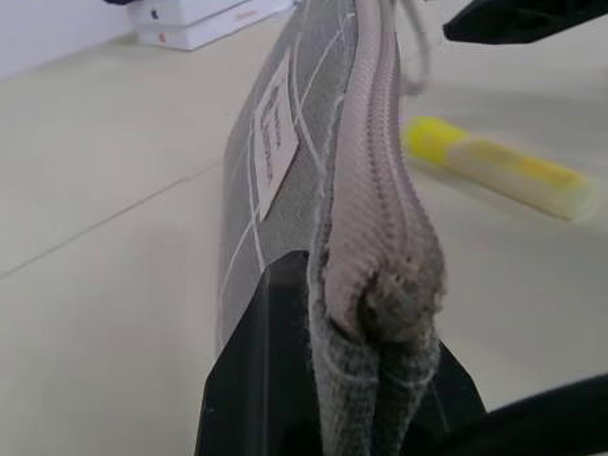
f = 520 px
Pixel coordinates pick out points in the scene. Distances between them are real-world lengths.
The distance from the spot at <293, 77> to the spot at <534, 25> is 9.3 cm.
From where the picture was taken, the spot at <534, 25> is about 18.1 cm away.
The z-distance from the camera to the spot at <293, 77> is 14.5 cm.
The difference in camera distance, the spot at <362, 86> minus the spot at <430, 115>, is -24.7 cm.
